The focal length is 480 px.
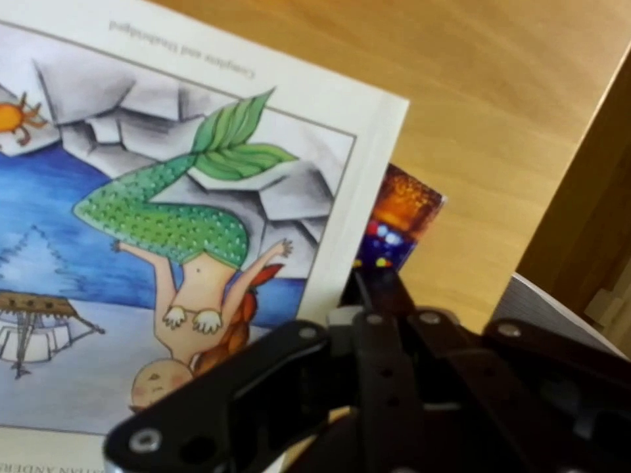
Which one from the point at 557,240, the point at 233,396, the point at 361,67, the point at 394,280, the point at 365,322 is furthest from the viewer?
the point at 557,240

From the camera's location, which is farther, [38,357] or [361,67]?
[361,67]

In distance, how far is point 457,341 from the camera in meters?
0.118

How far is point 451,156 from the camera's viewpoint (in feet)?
0.639

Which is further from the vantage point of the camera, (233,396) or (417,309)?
(417,309)

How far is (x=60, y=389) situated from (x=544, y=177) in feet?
0.640

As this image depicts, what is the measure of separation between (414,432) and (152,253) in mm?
96

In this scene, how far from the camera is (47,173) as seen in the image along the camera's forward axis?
13.1 cm

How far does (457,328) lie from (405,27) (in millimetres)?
115

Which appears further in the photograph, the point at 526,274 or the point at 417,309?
the point at 526,274

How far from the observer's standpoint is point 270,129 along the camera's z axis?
0.143 m

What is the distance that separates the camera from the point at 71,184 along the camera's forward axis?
5.26 inches

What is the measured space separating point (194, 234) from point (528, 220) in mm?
139

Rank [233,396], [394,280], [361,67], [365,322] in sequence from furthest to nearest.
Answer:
[361,67] > [394,280] > [365,322] > [233,396]

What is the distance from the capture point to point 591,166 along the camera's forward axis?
1043 mm

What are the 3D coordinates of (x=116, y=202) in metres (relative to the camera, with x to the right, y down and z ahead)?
(-0.058, -0.010, 0.138)

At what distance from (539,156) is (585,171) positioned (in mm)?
977

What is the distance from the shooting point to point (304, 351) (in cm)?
11.3

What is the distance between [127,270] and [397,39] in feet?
0.416

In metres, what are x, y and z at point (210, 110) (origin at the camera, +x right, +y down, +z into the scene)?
(-0.030, -0.036, 0.137)

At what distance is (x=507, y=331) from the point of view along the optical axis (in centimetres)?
12.2

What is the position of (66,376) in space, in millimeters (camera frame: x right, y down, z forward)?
(-78, 44, 147)

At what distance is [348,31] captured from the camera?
179 mm
